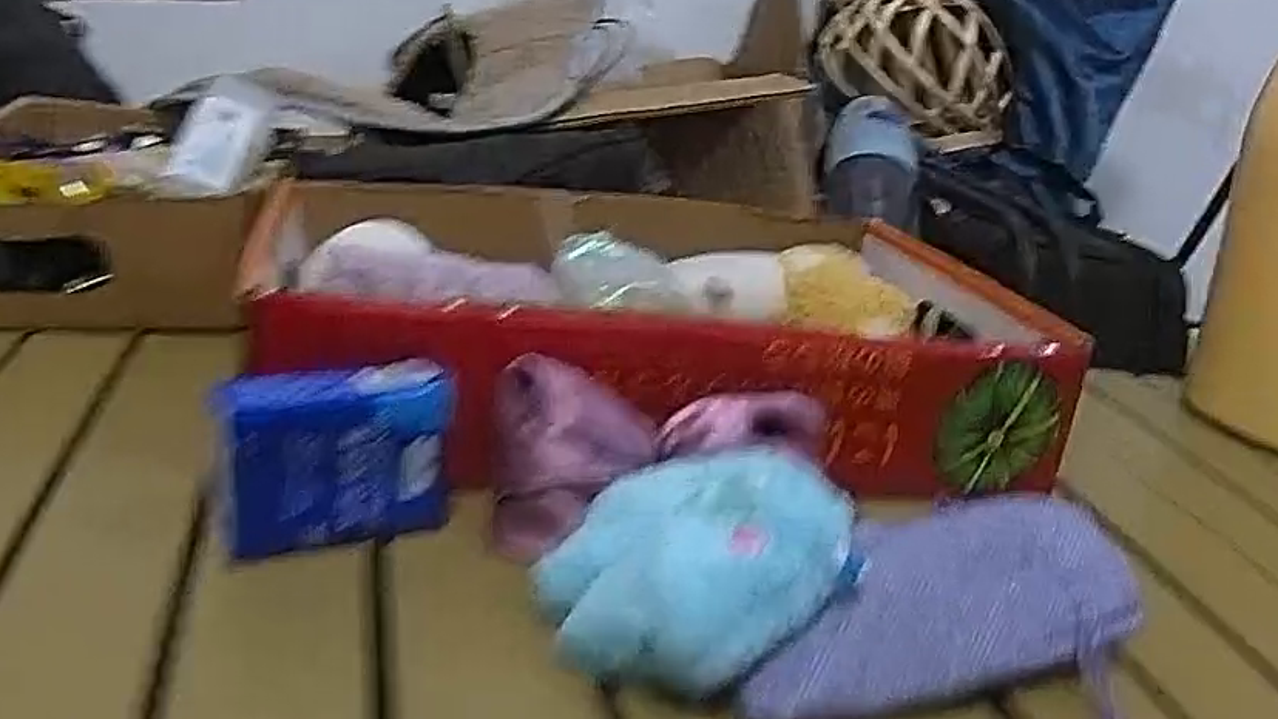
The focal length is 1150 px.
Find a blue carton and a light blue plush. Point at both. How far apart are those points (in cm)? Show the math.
Blue carton: pixel (327, 459), depth ≈ 34.3 cm
Light blue plush: pixel (696, 563), depth ≈ 29.5 cm
Offset across the image ≈ 11.0 cm
Depth offset = 34.3 − 29.5 = 4.8 cm
Total distance = √(offset across the image² + depth offset²) = √(11.0² + 4.8²) = 12.0 cm
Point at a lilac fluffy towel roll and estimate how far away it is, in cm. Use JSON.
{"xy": [996, 591], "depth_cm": 32.6}
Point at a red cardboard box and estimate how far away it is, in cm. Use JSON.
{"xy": [928, 417], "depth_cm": 42.7}
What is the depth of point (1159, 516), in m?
0.47
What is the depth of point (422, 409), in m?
0.35
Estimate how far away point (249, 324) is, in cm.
36.9
